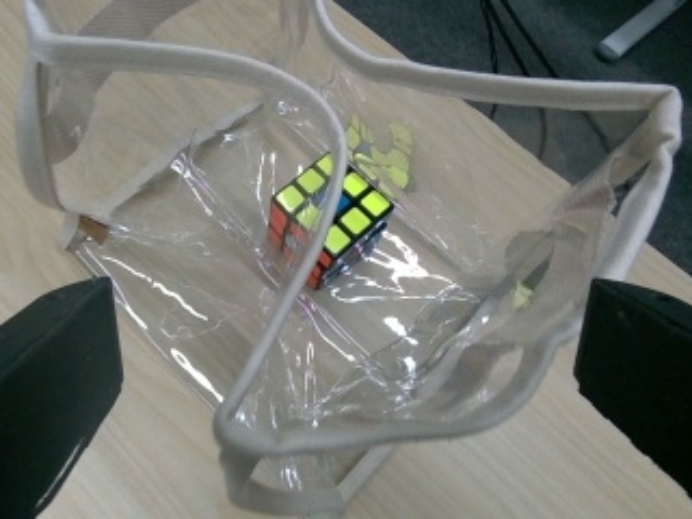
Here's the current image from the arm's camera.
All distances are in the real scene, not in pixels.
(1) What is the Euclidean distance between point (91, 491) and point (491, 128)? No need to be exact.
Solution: The vector from point (91, 491) to point (491, 128) has a length of 0.40 m.
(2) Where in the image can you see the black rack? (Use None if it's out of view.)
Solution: None
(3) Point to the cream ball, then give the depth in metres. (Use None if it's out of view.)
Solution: None
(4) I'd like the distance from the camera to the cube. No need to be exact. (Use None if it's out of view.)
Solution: The cube sits 0.29 m from the camera.
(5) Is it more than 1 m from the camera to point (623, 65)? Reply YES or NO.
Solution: YES
